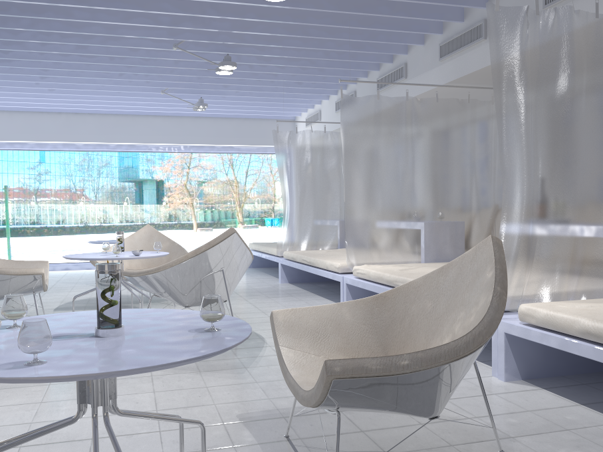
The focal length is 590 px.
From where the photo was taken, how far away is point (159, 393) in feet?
9.11

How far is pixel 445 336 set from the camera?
6.40 ft

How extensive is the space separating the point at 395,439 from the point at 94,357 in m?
1.31

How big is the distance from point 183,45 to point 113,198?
587cm

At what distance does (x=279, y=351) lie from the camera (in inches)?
83.7

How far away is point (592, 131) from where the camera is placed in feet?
10.2

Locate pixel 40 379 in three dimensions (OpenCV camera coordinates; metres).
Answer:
(-0.50, 0.30, 1.13)

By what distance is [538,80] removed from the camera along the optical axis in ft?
9.88

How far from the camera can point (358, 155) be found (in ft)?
16.6

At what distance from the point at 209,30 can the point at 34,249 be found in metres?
6.86

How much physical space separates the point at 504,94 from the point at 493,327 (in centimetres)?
172

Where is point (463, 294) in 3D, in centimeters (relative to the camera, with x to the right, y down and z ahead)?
(55, 23, 200)

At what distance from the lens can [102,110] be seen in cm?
921

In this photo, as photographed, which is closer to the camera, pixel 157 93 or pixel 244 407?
pixel 244 407

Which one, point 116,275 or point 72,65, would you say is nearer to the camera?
point 116,275

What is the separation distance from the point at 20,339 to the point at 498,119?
8.20ft

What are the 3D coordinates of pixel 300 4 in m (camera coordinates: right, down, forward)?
(-0.01, -1.73, 4.65)

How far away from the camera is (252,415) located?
2459mm

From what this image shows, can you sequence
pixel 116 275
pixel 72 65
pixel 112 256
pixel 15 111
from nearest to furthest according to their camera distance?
pixel 116 275
pixel 112 256
pixel 72 65
pixel 15 111

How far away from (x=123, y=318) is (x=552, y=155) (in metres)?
2.30

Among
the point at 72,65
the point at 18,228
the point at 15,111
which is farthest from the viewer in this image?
the point at 18,228

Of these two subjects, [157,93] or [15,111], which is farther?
[15,111]

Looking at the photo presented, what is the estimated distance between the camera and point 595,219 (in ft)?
10.3
